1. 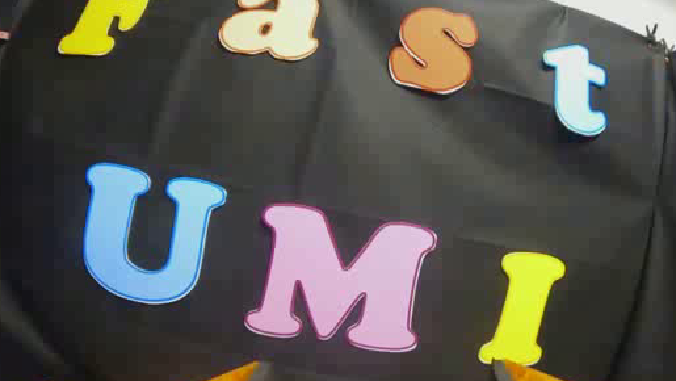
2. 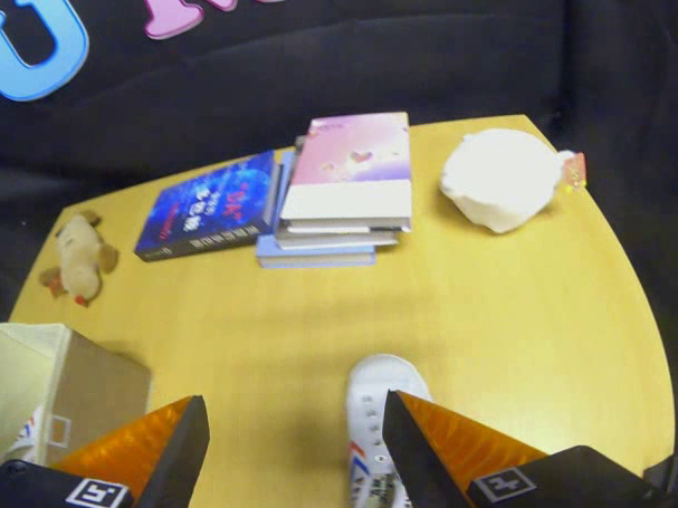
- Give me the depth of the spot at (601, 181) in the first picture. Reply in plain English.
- The distance from the camera to the spot at (601, 181) in the first picture comes out to 36.2 inches.
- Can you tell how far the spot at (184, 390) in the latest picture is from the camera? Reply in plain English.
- From the lens, the spot at (184, 390) in the latest picture is about 16.2 inches away.
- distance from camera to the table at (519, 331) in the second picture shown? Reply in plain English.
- The distance between the lens and the table at (519, 331) in the second picture shown is 14.5 inches.
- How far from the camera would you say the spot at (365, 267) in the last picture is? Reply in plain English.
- From the lens, the spot at (365, 267) in the last picture is about 18.8 inches away.
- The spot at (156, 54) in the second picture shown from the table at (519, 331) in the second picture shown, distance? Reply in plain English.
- The spot at (156, 54) in the second picture shown and the table at (519, 331) in the second picture shown are 31.3 inches apart.
